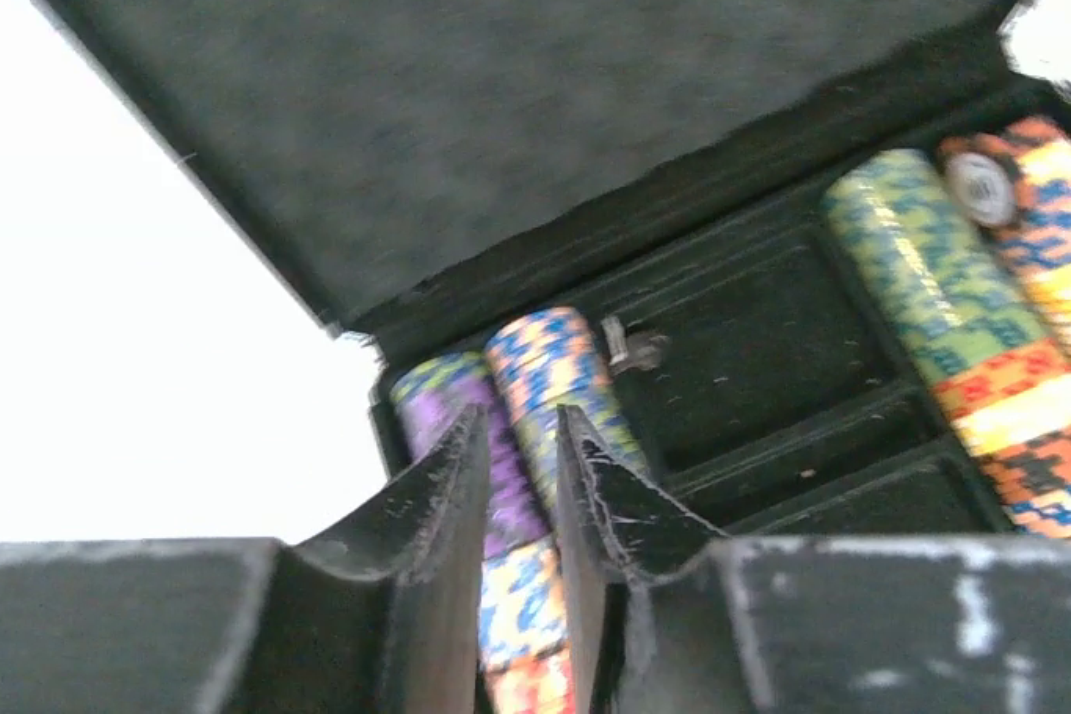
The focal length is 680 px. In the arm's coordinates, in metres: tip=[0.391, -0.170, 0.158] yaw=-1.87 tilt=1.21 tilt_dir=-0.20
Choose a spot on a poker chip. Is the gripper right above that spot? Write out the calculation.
Poker chip: pixel (522, 611)
Going straight down, the gripper lands at: (606, 487)
Gap right in the image ≈ -0.026 m
Gap up in the image ≈ -0.046 m
Image right, in the arm's axes = (cos(yaw), sin(yaw)) = (cos(-1.87), sin(-1.87)) = (-0.295, -0.956)
Image up, in the arm's axes = (-sin(yaw), cos(yaw)) = (0.956, -0.295)
Move = gap right × image right + gap up × image up = -0.026 × (-0.295, -0.956) + (-0.046) × (0.956, -0.295) = (-0.036, 0.038) m
Goal = tip + move = (0.391, -0.170) + (-0.036, 0.038) = (0.355, -0.132) m
Distance to move = √((-0.036)² + 0.038²) = 0.052 m
Lined up (within 0.02 m)? 0.052 ≥ 0.02, so no
